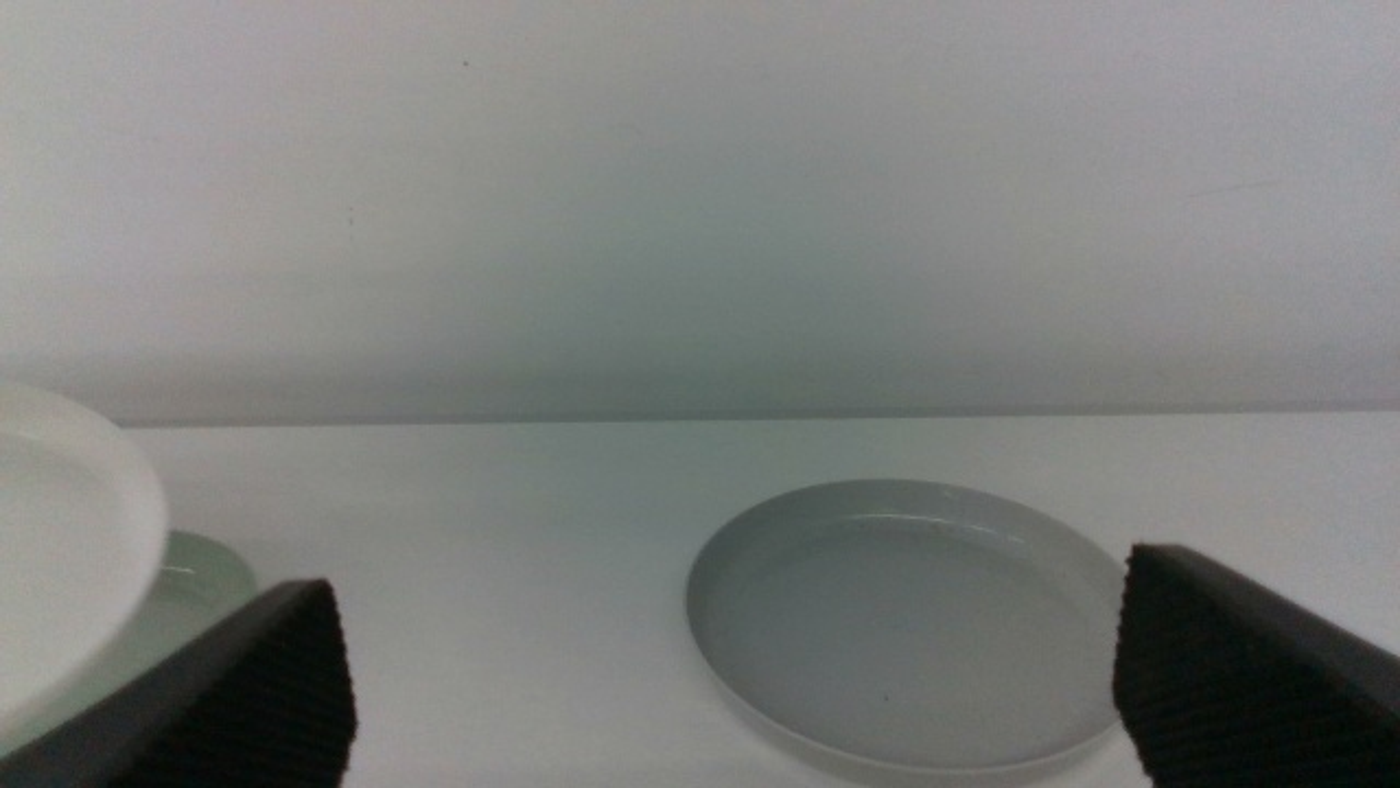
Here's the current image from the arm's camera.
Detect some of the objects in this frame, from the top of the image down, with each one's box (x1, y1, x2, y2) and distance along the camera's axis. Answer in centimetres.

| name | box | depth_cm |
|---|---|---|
| white plate | [0, 385, 166, 733] | 39.2 |
| gray plate | [687, 479, 1122, 779] | 43.7 |
| white plate | [0, 532, 256, 755] | 46.1 |

